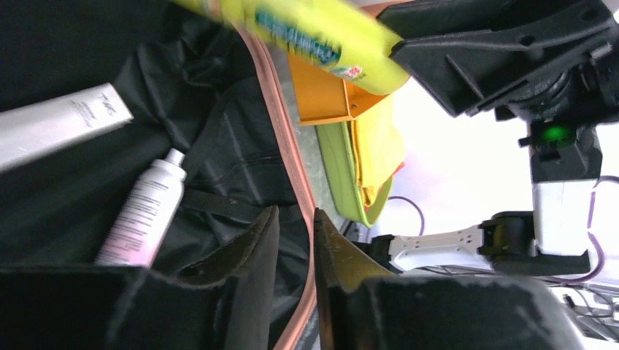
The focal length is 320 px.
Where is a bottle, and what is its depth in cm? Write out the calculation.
Pixel: (144, 218)
Endpoints: (126, 202), (168, 223)
Span in pixels = sqrt((168 - 126)^2 + (223 - 202)^2) = 47 px
Actual span ≈ 4.3 cm
Distance from the camera = focal length * actual span / span in pixels = 320 * 4.3 / 47 = 29.3 cm
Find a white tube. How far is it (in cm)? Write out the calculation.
Pixel: (50, 124)
Endpoints: (49, 100), (67, 145)
Span in pixels = sqrt((67 - 49)^2 + (145 - 100)^2) = 48 px
Actual span ≈ 3.6 cm
Distance from the camera = focal length * actual span / span in pixels = 320 * 3.6 / 48 = 24.0 cm
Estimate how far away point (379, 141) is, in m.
0.740
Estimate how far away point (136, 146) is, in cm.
30.7
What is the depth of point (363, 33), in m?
0.194
